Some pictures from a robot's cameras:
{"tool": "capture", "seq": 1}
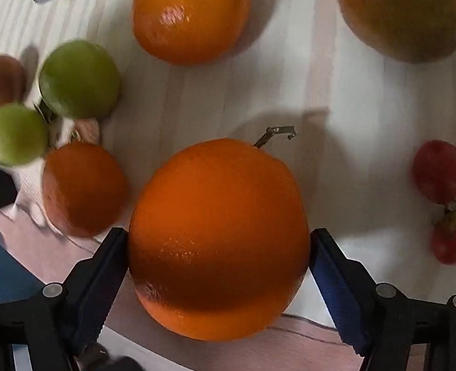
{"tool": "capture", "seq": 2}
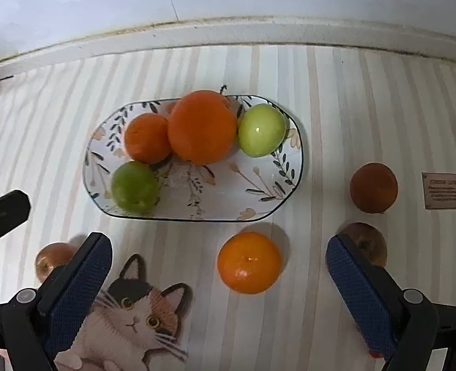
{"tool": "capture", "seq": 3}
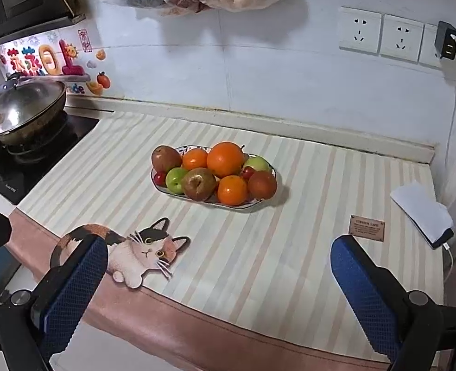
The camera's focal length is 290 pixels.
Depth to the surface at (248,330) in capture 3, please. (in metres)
0.406 metres.
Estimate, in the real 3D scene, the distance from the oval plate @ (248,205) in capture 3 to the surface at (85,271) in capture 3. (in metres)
0.472 metres.
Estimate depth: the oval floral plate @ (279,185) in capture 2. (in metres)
0.316 metres.
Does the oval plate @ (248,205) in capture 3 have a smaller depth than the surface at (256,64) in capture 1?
Nope.
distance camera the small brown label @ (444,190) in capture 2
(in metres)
0.297 metres.
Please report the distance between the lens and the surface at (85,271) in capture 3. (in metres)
0.095 metres.
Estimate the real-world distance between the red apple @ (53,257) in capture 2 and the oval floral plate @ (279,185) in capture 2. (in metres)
0.274 metres.
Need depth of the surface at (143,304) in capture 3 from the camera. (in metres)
0.445 metres.
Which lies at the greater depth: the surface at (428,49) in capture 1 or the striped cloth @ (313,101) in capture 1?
The striped cloth @ (313,101) in capture 1.
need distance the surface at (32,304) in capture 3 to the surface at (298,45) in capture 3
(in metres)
0.617 metres.
